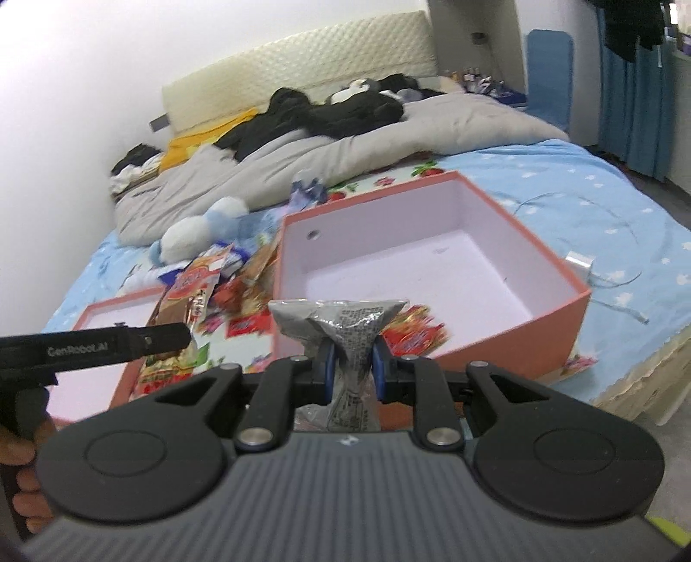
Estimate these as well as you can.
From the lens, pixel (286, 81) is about 1723 millimeters away.
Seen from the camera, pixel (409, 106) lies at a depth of 1074 millimeters.
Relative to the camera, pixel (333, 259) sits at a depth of 564 millimeters.
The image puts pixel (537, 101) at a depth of 1417 millimeters.
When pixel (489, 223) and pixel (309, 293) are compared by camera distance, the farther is pixel (309, 293).
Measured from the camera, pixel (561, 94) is 1201 millimeters away.
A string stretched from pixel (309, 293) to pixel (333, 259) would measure 79 millimeters.
